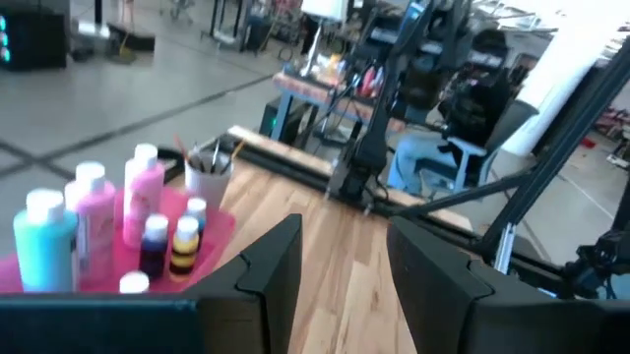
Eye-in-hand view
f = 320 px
The side of the gripper that the bottle seen at (44, 222) is on is the left.
In the pointing direction, the distance still to close between the jaws and the bottle seen at (44, 222) is 18 centimeters.
